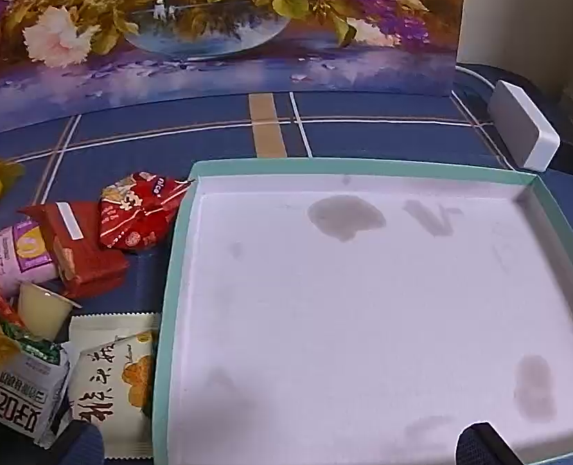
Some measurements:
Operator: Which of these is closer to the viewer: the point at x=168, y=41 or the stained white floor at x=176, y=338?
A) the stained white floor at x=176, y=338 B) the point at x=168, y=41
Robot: A) the stained white floor at x=176, y=338
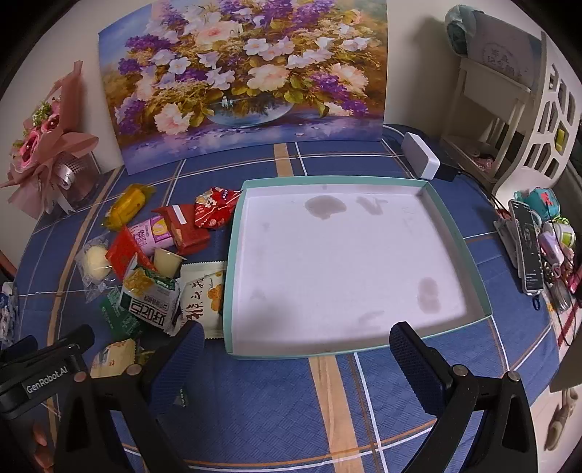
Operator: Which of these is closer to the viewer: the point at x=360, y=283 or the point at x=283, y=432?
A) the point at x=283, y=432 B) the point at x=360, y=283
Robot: A) the point at x=283, y=432
